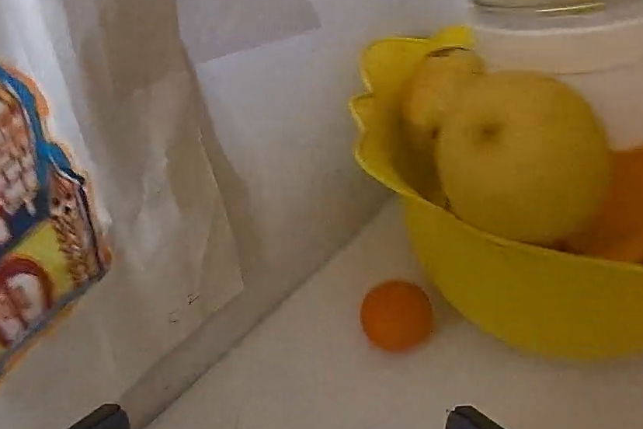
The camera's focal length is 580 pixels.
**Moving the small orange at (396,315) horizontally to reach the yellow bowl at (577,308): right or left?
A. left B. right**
B

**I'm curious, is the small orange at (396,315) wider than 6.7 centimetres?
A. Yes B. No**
B

